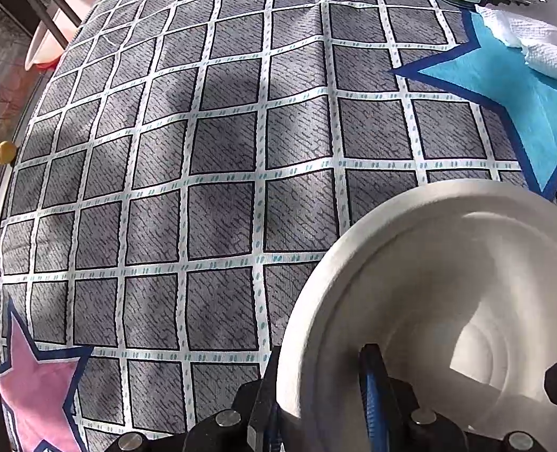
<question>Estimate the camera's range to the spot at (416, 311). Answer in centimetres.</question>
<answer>12.4 centimetres</answer>
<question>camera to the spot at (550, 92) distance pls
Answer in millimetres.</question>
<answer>145 millimetres</answer>
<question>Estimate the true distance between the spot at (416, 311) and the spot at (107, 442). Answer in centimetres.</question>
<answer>18.6 centimetres</answer>
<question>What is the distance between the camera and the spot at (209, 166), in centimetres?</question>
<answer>17.2 centimetres</answer>
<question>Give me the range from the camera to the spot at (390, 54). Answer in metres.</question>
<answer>0.171 metres</answer>
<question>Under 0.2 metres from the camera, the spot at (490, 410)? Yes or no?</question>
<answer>yes</answer>
